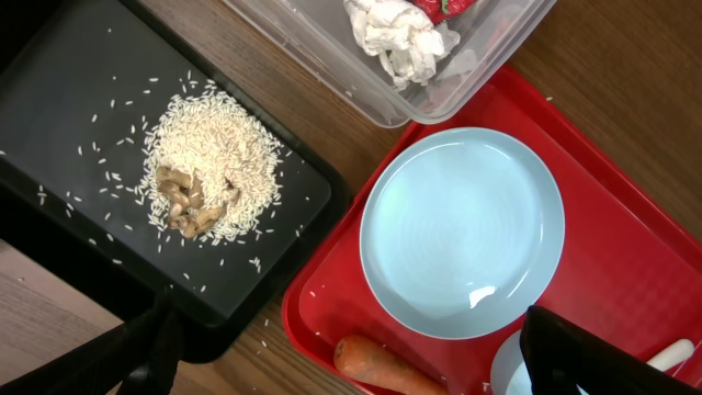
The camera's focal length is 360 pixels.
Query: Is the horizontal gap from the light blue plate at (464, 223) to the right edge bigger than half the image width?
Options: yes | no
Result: no
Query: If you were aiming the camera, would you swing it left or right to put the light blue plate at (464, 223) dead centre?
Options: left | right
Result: right
